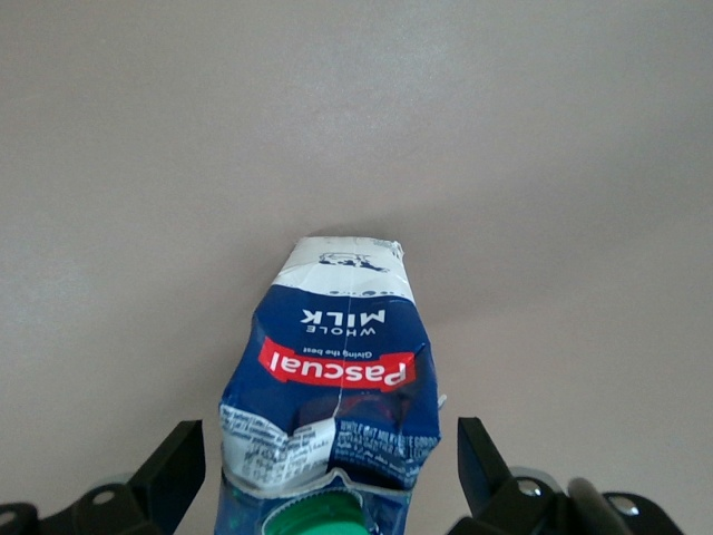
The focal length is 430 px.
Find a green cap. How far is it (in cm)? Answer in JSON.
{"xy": [323, 515], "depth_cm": 12.4}
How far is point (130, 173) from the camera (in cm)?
29.4
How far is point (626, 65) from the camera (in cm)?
29.5
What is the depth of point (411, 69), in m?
0.289
